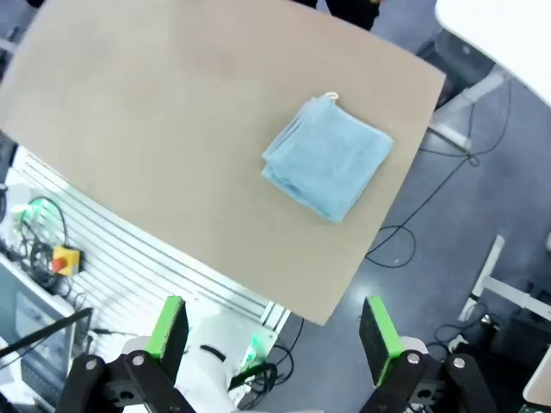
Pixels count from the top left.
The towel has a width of 181 mm.
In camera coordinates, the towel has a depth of 540 mm.
